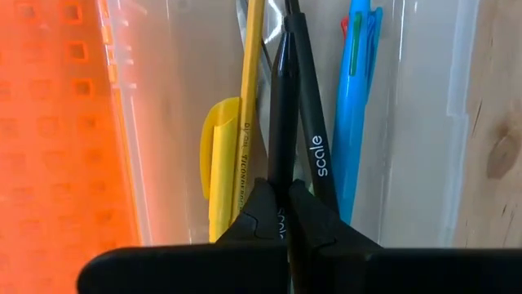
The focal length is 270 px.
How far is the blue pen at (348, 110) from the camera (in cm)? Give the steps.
Real size ≈ 1.4 cm
Endpoints: (336, 109), (365, 112)
Apparent size = √((365 − 336)² + (112 − 109)²) = 29 px
Distance = focal length × real size / apparent size = 270 × 1.4 / 29 = 13.0 cm
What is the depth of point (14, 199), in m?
0.13
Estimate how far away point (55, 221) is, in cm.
13.6
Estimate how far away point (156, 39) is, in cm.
12.2
